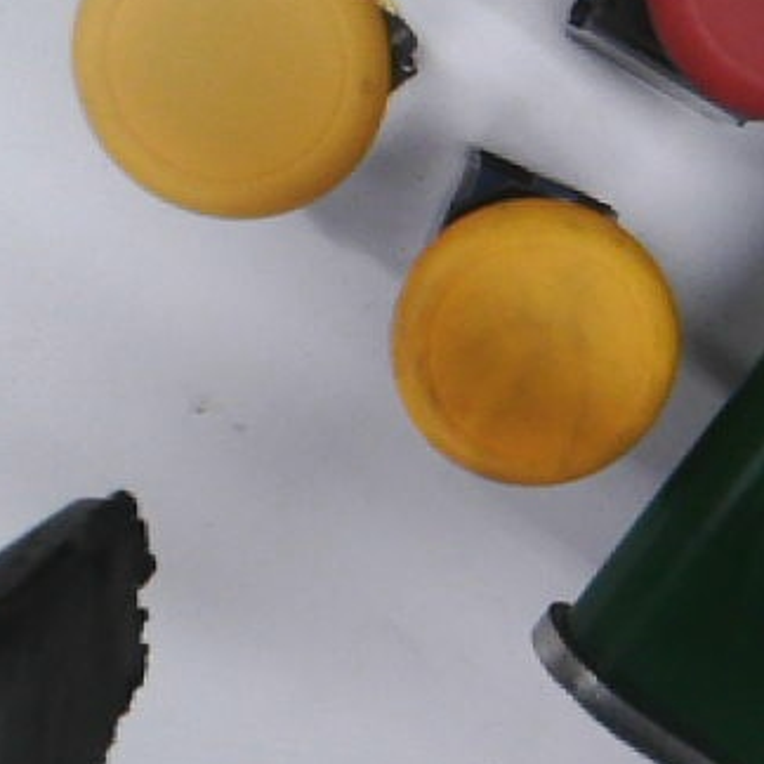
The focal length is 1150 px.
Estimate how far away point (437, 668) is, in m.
0.236
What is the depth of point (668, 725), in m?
0.163
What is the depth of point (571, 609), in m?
0.174
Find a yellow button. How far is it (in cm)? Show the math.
Pixel: (232, 64)
Endpoints: (74, 58), (387, 58)
Apparent size = 387 - 74 = 313 px
Actual size ~ 3.8 cm
Depth = focal length * actual size / apparent size = 1150 * 3.8 / 313 = 14.0 cm
